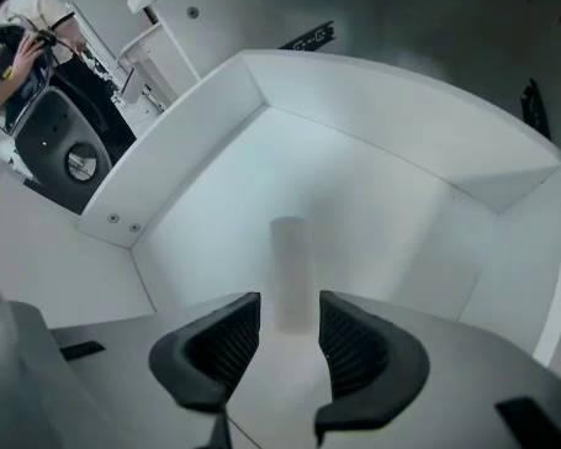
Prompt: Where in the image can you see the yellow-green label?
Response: I can't see the yellow-green label here.

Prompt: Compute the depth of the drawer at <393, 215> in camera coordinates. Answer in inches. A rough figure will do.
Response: The camera is 6 inches from the drawer at <393, 215>.

